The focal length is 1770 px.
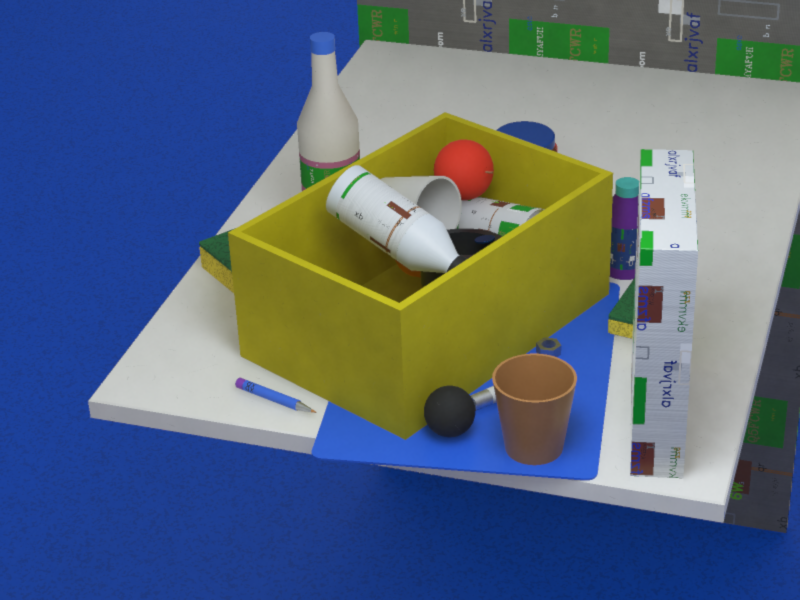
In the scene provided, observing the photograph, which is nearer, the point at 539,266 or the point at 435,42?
the point at 539,266

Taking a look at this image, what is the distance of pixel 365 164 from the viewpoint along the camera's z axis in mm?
2136

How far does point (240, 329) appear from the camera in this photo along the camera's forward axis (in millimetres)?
2072

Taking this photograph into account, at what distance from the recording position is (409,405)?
1930 mm

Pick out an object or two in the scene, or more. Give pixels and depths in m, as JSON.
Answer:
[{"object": "bottle", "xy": [624, 229], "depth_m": 2.174}, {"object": "cup", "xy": [534, 421], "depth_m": 1.859}]

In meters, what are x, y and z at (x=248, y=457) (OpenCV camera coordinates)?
(-0.287, 0.298, 3.355)

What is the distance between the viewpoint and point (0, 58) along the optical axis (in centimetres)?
491.4

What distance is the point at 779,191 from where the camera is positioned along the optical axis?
2.39 m

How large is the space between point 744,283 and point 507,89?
0.62 meters

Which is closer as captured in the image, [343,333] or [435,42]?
[343,333]

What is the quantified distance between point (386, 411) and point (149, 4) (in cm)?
347.0

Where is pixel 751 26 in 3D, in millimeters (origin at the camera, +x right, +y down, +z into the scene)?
(523, -407, 2639)

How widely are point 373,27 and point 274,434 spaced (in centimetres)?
103.8

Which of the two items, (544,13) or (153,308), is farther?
(153,308)

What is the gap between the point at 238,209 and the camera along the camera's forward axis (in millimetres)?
2398

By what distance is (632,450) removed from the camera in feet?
6.12

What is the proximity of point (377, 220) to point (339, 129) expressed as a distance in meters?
0.21

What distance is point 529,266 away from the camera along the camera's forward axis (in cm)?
202.0
